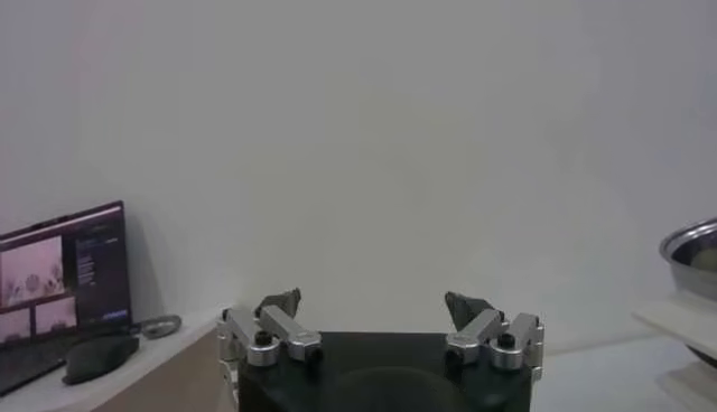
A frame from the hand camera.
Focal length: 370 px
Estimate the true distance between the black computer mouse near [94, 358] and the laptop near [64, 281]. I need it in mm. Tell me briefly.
It comes to 392 mm.

